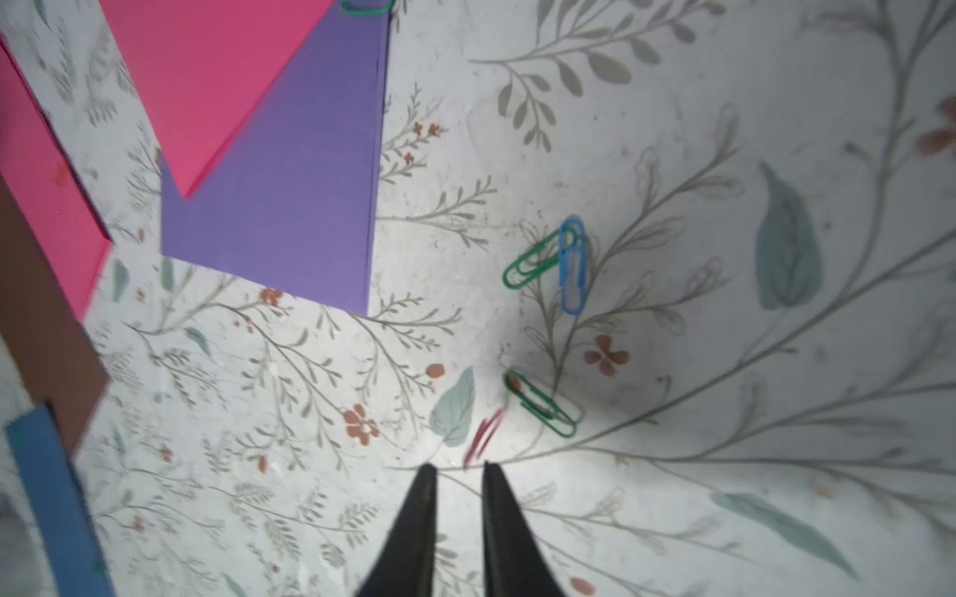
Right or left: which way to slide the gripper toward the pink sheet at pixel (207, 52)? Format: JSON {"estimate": "left"}
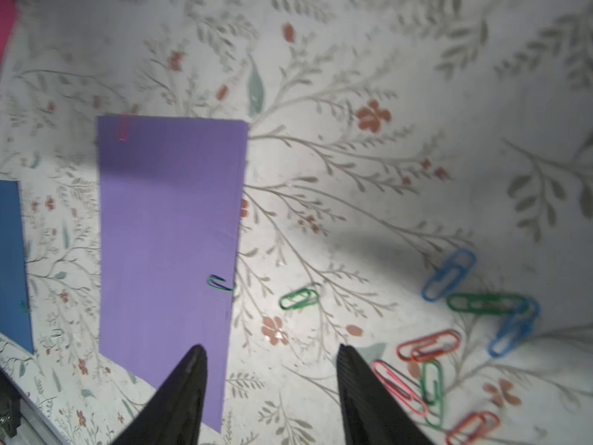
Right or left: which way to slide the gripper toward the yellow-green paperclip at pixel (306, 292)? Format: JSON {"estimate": "right"}
